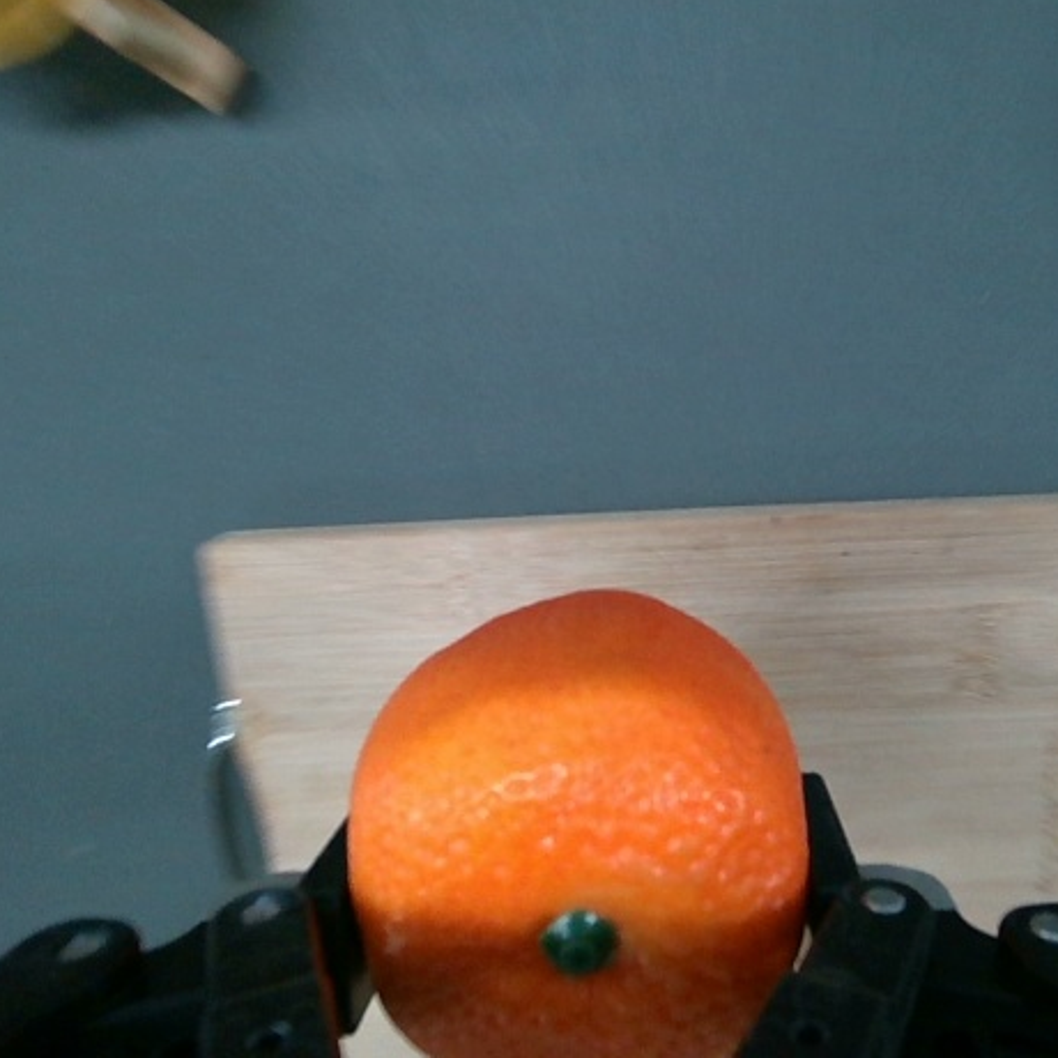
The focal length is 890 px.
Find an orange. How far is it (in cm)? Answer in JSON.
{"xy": [580, 826], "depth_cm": 10.6}
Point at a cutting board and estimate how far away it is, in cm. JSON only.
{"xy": [948, 649], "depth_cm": 31.8}
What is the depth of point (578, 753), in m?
0.109
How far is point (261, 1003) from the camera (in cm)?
8.9
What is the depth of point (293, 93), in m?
0.292
